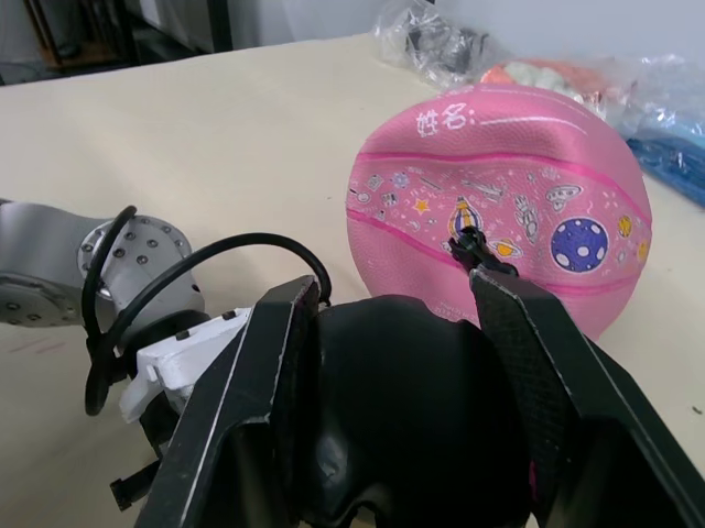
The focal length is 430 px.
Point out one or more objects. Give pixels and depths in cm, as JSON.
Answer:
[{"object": "black T-handle", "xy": [409, 418], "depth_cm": 6.8}]

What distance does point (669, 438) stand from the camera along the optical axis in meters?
0.056

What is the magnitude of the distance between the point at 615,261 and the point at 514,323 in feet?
0.521

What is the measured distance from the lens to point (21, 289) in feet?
0.695

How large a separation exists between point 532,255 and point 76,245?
0.775 feet

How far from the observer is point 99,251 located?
0.702ft

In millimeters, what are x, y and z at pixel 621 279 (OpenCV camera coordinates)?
(127, 9, 202)

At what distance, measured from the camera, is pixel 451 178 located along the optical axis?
25.0 cm

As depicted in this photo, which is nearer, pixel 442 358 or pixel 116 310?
pixel 442 358

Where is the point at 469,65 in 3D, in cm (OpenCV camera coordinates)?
(18.1, -30.4, 66.5)

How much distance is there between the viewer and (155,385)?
0.626ft

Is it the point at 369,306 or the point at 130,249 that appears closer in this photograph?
the point at 369,306

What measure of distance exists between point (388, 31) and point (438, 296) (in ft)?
2.121

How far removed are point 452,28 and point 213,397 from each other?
75.4cm

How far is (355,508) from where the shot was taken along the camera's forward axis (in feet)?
0.200

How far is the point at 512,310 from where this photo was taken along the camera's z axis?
0.074m

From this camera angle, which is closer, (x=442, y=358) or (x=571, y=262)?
(x=442, y=358)

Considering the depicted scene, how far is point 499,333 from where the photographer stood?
0.081 meters
